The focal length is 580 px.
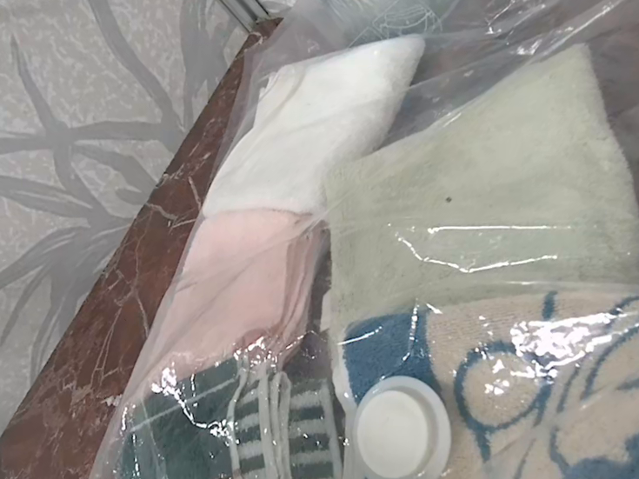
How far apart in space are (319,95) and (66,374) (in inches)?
17.14

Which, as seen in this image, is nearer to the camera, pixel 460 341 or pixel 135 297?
pixel 460 341

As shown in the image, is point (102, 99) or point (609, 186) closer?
point (609, 186)

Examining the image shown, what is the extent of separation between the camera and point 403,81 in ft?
1.600

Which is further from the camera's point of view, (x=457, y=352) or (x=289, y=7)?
(x=289, y=7)

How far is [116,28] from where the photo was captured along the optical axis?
762 millimetres

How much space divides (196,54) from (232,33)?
62 millimetres

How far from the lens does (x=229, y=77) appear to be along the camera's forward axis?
785 millimetres

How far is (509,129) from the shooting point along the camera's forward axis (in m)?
0.353

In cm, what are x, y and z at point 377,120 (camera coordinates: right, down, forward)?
(4.4, -8.5, 47.3)

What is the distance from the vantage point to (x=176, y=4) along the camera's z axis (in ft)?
2.631

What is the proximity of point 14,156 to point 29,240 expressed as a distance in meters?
0.099

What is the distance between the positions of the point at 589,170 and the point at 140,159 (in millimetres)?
628

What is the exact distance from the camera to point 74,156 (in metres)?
0.752

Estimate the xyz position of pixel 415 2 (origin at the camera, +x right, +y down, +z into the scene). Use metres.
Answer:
(0.080, -0.186, 0.526)

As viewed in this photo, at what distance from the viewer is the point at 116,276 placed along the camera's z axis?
0.717 metres

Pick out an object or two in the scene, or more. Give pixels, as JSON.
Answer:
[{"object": "pale green towel", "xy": [476, 176]}]

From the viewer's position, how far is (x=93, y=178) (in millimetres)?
770
